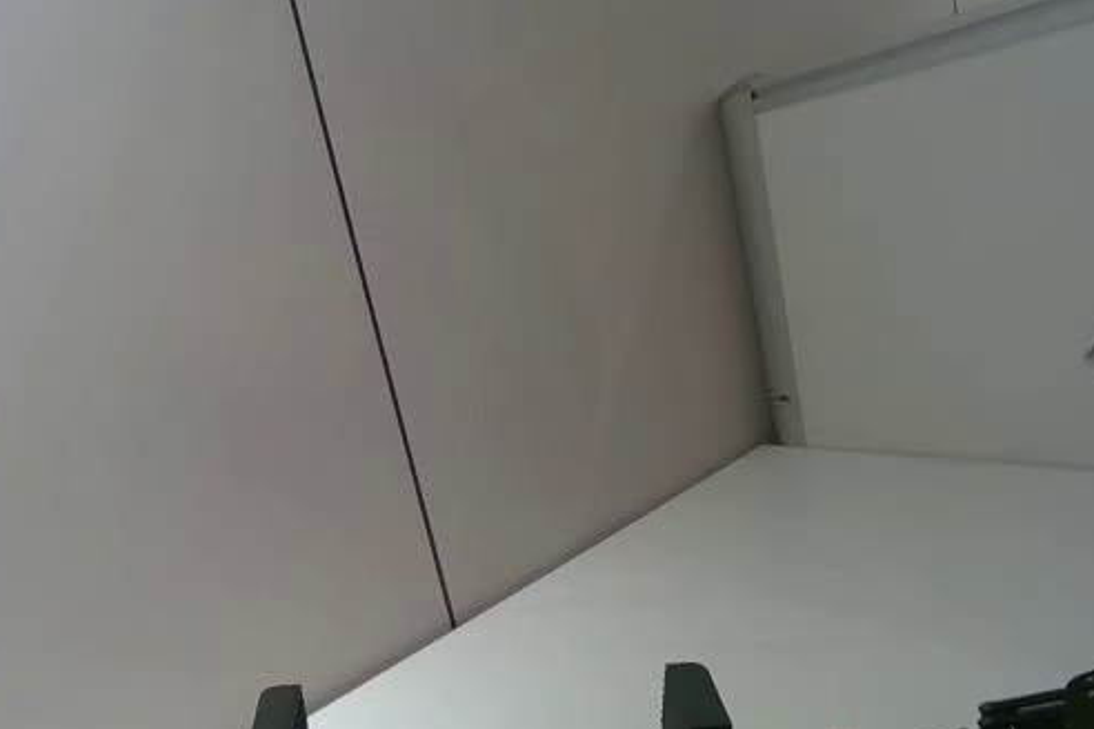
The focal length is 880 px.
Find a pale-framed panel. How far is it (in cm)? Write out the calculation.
Pixel: (968, 267)
Edges: (935, 36), (935, 454)
Span in the image = 454 − 36 = 418 px
Actual span ≈ 33.2 cm
Depth = focal length × actual span ÷ span in the image = 880 × 33.2 ÷ 418 = 69.9 cm
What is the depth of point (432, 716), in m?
0.574
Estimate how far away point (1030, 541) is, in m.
0.583
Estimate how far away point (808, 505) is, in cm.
71.3
